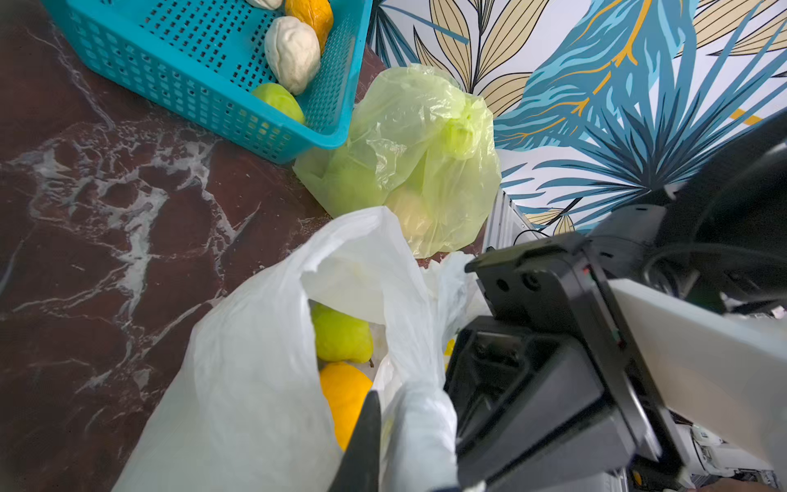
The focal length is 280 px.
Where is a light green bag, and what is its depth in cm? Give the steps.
Pixel: (416, 161)
Edge pixels: (356, 107), (479, 228)
Size in pixels = sqrt((479 - 356)^2 + (228 - 107)^2) = 173 px
True size: about 21.8 cm
Distance from the camera = focal length * true size / size in pixels = 280 * 21.8 / 173 = 35.3 cm
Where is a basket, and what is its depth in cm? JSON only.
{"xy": [160, 46], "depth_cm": 20.4}
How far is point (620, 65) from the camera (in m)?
0.496
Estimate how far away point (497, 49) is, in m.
0.541
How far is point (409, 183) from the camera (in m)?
0.361
